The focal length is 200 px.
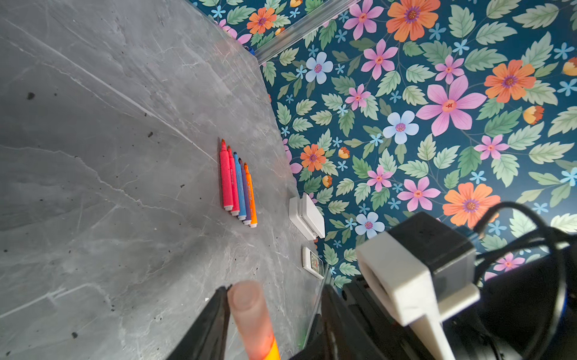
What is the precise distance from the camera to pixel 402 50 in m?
0.56

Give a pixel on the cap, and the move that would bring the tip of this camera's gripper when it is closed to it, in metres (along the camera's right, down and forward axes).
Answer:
[249,308], offset (-0.011, -0.001, -0.009)

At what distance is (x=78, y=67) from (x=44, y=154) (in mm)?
95

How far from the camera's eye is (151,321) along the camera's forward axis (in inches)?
7.87

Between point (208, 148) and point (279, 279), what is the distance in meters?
0.28

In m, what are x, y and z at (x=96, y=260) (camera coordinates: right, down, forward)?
(-0.157, 0.064, 0.175)

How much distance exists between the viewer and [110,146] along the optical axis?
0.21 m

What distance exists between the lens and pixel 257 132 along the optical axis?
51.7 cm

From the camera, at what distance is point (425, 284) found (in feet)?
0.30

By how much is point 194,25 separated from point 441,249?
1.654 ft

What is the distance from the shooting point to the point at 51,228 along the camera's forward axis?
15.7cm

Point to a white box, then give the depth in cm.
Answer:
(307, 214), 53.3 cm

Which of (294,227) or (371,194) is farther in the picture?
(371,194)

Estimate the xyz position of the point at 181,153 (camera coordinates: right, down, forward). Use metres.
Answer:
(-0.135, -0.039, 0.287)

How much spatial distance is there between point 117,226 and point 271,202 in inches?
12.55

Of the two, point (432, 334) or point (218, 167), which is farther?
point (218, 167)

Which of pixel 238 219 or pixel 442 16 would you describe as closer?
pixel 238 219

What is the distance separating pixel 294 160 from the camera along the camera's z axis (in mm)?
729

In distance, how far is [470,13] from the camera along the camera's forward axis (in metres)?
0.49
